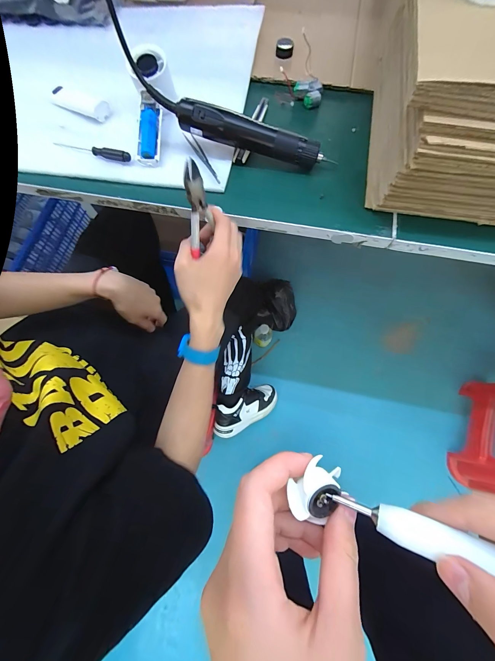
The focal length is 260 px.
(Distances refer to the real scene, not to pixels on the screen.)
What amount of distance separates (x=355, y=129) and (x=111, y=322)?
523 millimetres

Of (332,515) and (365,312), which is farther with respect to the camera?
(365,312)

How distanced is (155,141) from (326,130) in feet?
0.870

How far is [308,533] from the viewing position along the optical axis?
149 mm

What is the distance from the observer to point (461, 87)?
22.6 cm

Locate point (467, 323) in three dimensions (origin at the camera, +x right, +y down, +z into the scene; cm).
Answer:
(81.7, -2.5, 96.5)

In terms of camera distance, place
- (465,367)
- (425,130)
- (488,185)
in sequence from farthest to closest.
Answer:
(465,367) → (488,185) → (425,130)

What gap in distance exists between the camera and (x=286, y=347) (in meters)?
1.148

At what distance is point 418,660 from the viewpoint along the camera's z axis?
10.54 inches

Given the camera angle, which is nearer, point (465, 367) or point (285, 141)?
point (285, 141)

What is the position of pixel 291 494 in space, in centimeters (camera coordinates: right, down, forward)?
(2.4, 8.9, 14.2)

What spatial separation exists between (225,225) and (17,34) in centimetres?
61.0

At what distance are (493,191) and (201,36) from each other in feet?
1.821

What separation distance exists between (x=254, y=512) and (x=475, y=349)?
1216mm

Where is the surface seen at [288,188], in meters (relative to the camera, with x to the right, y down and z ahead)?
(0.059, -0.207, 0.381)

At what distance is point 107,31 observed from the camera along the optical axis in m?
0.467

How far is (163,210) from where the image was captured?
15.12 inches

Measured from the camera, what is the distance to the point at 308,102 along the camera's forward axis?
1.367ft

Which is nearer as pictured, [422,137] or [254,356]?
[422,137]

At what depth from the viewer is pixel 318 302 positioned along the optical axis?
44.19 inches

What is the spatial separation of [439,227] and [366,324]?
0.764 m

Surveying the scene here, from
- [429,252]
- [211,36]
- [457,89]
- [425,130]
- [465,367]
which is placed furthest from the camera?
[465,367]

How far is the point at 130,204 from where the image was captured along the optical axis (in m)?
0.387
